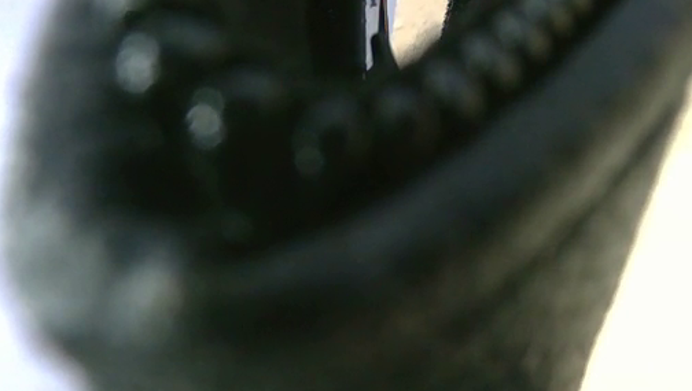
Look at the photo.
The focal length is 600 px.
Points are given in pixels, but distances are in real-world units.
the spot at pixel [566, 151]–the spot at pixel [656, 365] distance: 14 in
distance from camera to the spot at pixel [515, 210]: 2 in
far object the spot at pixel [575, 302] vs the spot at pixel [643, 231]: The spot at pixel [643, 231]
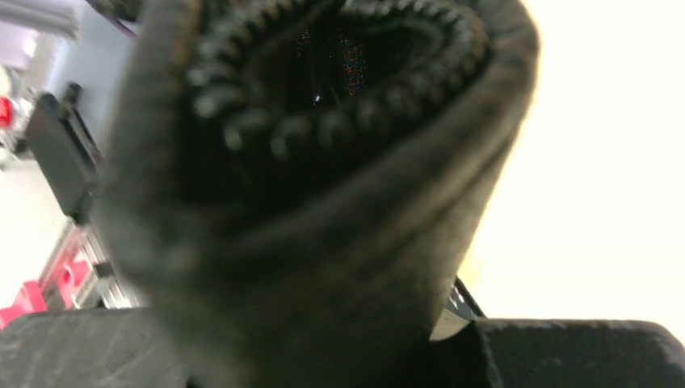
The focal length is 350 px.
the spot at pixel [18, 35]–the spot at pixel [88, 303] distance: 24 in
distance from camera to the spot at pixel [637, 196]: 9 in
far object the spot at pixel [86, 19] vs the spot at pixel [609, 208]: The spot at pixel [86, 19]
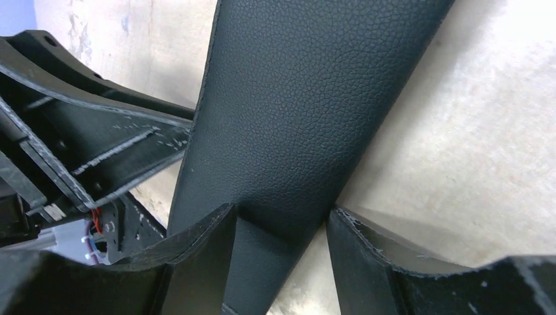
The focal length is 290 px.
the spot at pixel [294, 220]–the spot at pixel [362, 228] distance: 2 in
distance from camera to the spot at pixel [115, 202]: 13 in
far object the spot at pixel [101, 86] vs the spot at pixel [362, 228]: The spot at pixel [101, 86]
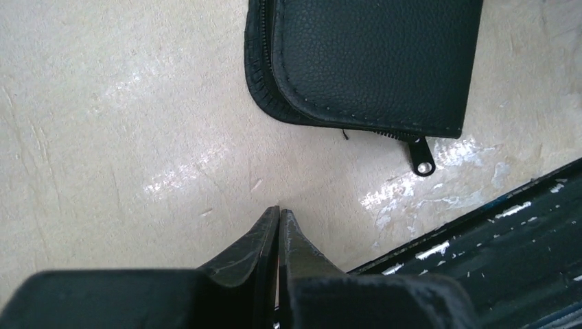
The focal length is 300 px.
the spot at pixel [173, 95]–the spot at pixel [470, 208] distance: 6 in
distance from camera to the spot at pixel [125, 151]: 6 in
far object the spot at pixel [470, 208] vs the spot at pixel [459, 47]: The spot at pixel [470, 208]
